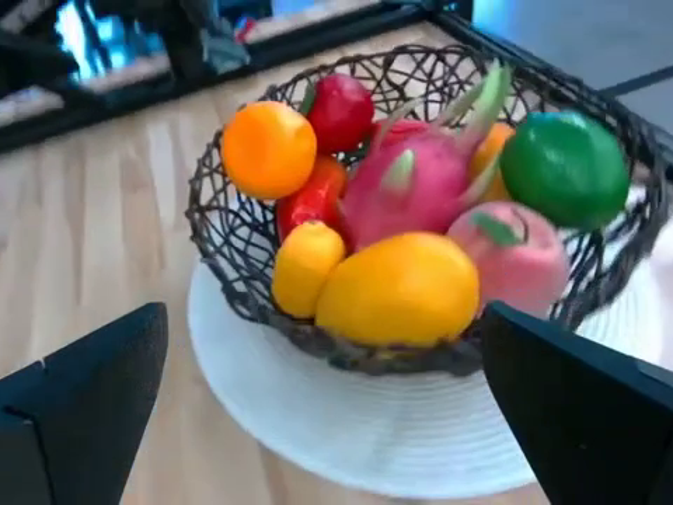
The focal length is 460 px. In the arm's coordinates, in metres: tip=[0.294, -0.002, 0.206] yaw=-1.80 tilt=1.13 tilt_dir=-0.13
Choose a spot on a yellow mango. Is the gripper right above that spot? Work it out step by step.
Yellow mango: at (398, 299)
Going straight down, the gripper lands: below the image
Gap right in the image ≈ 0.026 m
Gap up in the image ≈ 0.093 m
Image right, in the arm's axes = (cos(yaw), sin(yaw)) = (cos(-1.80), sin(-1.80)) = (-0.227, -0.974)
Image up, in the arm's axes = (-sin(yaw), cos(yaw)) = (0.974, -0.227)
Move = gap right × image right + gap up × image up = 0.026 × (-0.227, -0.974) + 0.093 × (0.974, -0.227) = (0.085, -0.046) m
Goal = tip + move = (0.294, -0.002) + (0.085, -0.046) = (0.379, -0.048) m
Distance to move = √(0.085² + (-0.046)²) = 0.097 m
Lined up (within 0.02 m)? 0.097 ≥ 0.02, so no
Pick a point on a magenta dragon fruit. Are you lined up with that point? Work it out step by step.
Magenta dragon fruit: at (411, 191)
Going straight down, the gripper lands: below the image
Gap right in the image ≈ 0.047 m
Gap up in the image ≈ 0.174 m
Image right, in the arm's axes = (cos(yaw), sin(yaw)) = (cos(-1.80), sin(-1.80)) = (-0.227, -0.974)
Image up, in the arm's axes = (-sin(yaw), cos(yaw)) = (0.974, -0.227)
Move = gap right × image right + gap up × image up = 0.047 × (-0.227, -0.974) + 0.174 × (0.974, -0.227) = (0.159, -0.085) m
Goal = tip + move = (0.294, -0.002) + (0.159, -0.085) = (0.453, -0.087) m
Distance to move = √(0.159² + (-0.085)²) = 0.180 m
Lined up (within 0.02 m)? 0.180 ≥ 0.02, so no
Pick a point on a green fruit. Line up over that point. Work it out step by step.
Green fruit: at (564, 170)
Going straight down, the gripper lands: below the image
Gap right in the image ≈ 0.138 m
Gap up in the image ≈ 0.167 m
Image right, in the arm's axes = (cos(yaw), sin(yaw)) = (cos(-1.80), sin(-1.80)) = (-0.227, -0.974)
Image up, in the arm's axes = (-sin(yaw), cos(yaw)) = (0.974, -0.227)
Move = gap right × image right + gap up × image up = 0.138 × (-0.227, -0.974) + 0.167 × (0.974, -0.227) = (0.131, -0.172) m
Goal = tip + move = (0.294, -0.002) + (0.131, -0.172) = (0.425, -0.174) m
Distance to move = √(0.131² + (-0.172)²) = 0.216 m
Lined up before moving (within 0.02 m)? 0.216 ≥ 0.02, so no
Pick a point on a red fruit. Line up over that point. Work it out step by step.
Red fruit: at (340, 110)
Going straight down, the gripper lands: below the image
Gap right in the image ≈ 0.009 m
Gap up in the image ≈ 0.269 m
Image right, in the arm's axes = (cos(yaw), sin(yaw)) = (cos(-1.80), sin(-1.80)) = (-0.227, -0.974)
Image up, in the arm's axes = (-sin(yaw), cos(yaw)) = (0.974, -0.227)
Move = gap right × image right + gap up × image up = 0.009 × (-0.227, -0.974) + 0.269 × (0.974, -0.227) = (0.260, -0.070) m
Goal = tip + move = (0.294, -0.002) + (0.260, -0.070) = (0.554, -0.072) m
Distance to move = √(0.260² + (-0.070)²) = 0.269 m
Lined up before moving (within 0.02 m)? 0.269 ≥ 0.02, so no
